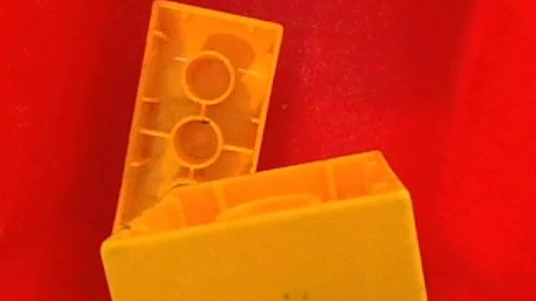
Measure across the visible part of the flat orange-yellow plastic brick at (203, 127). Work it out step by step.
True span ≈ 3.1 cm
Edges: (135, 114), (261, 139)
Span in the image = sqrt((261 - 135)^2 + (139 - 114)^2) = 128 px
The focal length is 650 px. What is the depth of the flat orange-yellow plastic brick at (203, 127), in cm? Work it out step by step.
Distance from the camera = focal length * true span / span in the image = 650 * 3.1 / 128 = 15.7 cm
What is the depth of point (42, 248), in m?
0.151
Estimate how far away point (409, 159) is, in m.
0.185
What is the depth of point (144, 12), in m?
0.178
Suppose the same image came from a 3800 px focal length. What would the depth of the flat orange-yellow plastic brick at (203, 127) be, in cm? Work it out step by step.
Distance from the camera = focal length * true span / span in the image = 3800 * 3.1 / 128 = 92.0 cm
